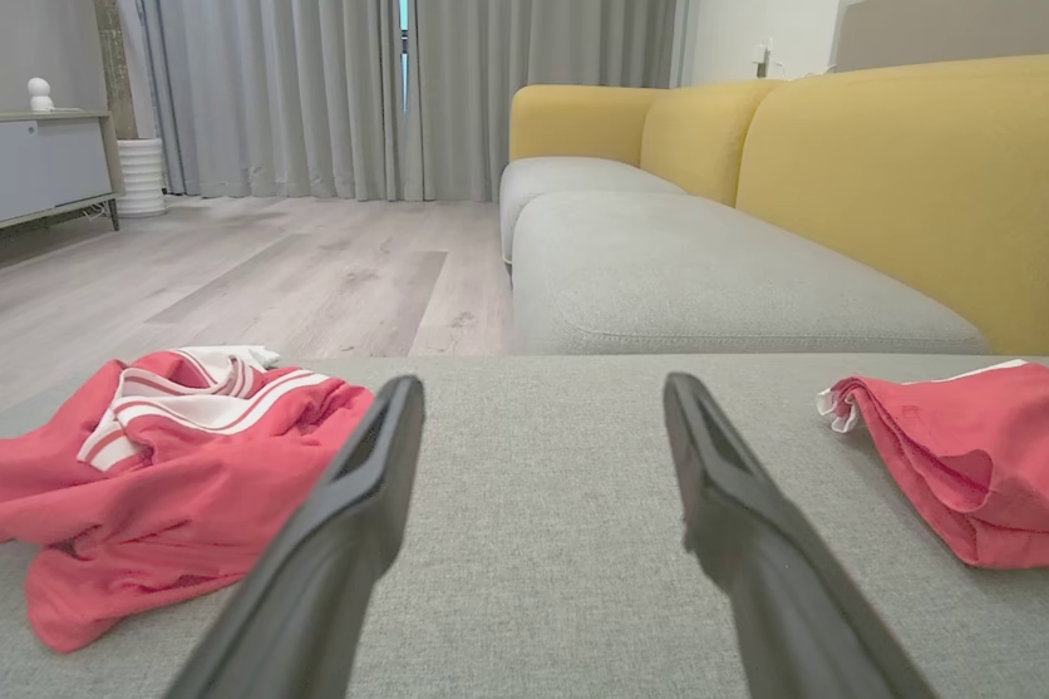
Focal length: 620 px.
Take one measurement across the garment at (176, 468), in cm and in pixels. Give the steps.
Actual size ≈ 17.2 cm
Edge pixels: (35, 557), (326, 376)
Size in the image = √((326 - 35)² + (557 - 376)²) = 343 px
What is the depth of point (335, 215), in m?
3.103
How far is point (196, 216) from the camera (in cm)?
296.2
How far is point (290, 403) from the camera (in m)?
0.351
